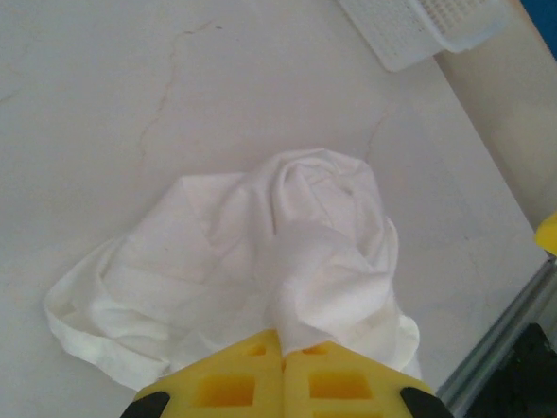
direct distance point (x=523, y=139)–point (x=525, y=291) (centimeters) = 27
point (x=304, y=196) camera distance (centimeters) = 29
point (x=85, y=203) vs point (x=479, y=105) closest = point (x=85, y=203)
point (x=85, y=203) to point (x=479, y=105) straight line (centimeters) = 68
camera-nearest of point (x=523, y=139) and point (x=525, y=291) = point (x=525, y=291)
